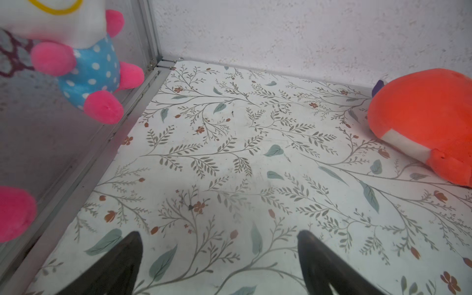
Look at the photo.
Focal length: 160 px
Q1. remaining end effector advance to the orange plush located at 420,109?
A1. ~0.131m.

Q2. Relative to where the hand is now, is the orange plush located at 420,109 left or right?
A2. Right.

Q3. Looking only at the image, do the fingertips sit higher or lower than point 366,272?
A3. Higher.

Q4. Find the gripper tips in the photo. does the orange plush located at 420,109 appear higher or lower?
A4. Higher.

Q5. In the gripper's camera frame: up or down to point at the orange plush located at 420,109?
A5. Up.

